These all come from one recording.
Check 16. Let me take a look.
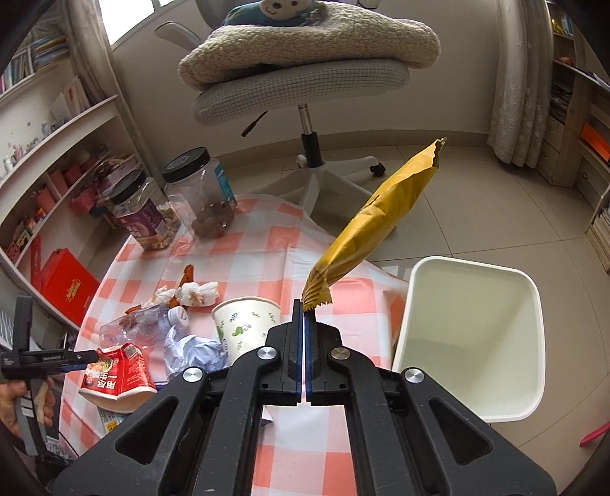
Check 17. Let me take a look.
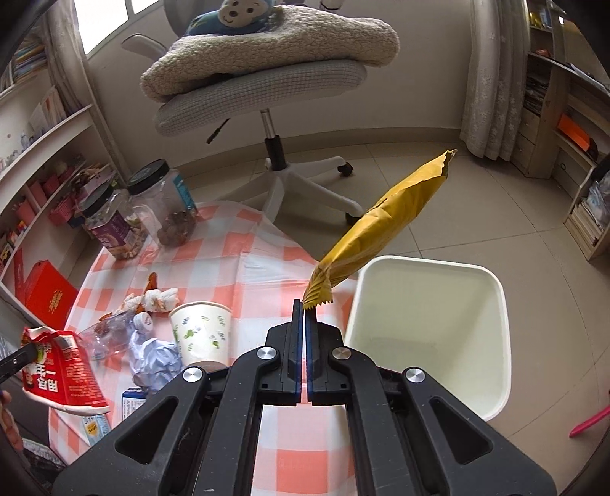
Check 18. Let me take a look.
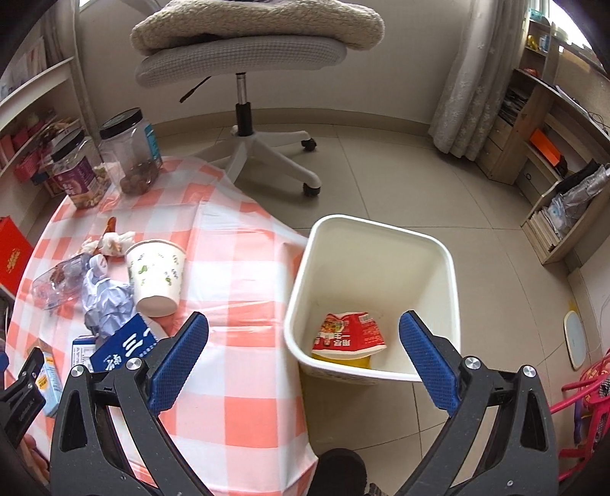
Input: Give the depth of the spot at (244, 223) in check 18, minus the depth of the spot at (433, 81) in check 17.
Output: -51.0 cm
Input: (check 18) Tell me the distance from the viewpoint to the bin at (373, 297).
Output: 46.2 cm
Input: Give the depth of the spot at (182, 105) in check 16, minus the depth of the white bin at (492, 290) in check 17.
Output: 70.5 cm
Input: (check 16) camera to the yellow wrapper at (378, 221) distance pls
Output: 8.3 cm
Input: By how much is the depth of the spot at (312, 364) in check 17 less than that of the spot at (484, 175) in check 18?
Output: 95.3 cm
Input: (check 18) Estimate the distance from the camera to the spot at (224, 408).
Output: 19.2 cm
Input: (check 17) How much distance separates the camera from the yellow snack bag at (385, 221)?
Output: 8.2 cm
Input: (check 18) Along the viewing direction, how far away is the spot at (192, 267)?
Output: 28.8 cm
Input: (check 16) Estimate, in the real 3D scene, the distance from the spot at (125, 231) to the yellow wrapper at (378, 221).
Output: 152.0 cm
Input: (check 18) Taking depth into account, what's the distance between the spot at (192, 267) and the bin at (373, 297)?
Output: 34.7 cm
